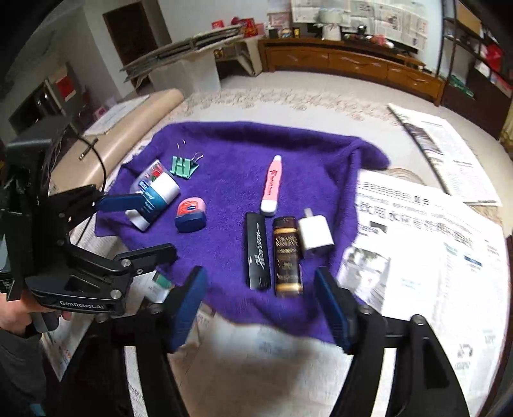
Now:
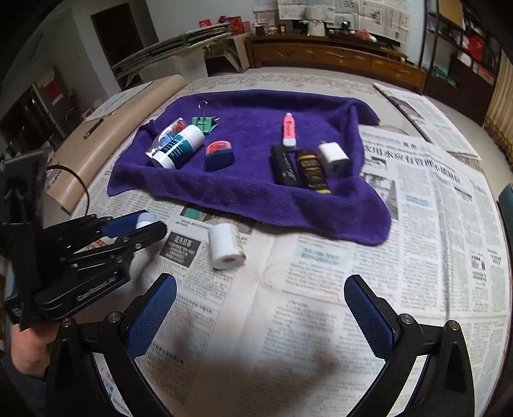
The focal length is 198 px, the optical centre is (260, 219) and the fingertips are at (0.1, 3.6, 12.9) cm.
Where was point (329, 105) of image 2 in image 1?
[329, 146]
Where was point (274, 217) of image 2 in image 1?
[232, 314]
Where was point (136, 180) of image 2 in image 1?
[115, 231]
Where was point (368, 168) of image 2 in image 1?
[362, 241]
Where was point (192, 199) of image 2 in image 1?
[160, 270]
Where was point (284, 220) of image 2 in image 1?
[242, 319]
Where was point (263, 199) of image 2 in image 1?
[220, 297]
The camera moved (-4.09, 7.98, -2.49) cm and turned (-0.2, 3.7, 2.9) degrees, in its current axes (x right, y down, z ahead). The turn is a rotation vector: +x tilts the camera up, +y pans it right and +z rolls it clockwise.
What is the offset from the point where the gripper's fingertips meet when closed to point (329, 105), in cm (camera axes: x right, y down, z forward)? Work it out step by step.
Match in image 1: (329, 146)
Lens distortion: too large to triangulate
Depth: about 25.5 cm
Right of the camera: about 10.7 cm
Down from the camera: about -17.6 cm
Offset = (right, down, depth) - fingertips = (10.7, -17.6, 25.5) - (0.1, 3.6, 12.9) = (10.6, -21.2, 12.6) cm
Would the fingertips close on that exact spot? no
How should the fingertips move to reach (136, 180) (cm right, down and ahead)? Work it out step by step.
Match in image 1: (115, 231)
Lens distortion: too large to triangulate
Depth: about 23.1 cm
Right of the camera: about -17.1 cm
Down from the camera: about -5.3 cm
Offset = (right, down, depth) - fingertips = (-17.1, -5.3, 23.1) - (0.1, 3.6, 12.9) = (-17.2, -8.9, 10.2) cm
Would the fingertips close on that exact spot? no
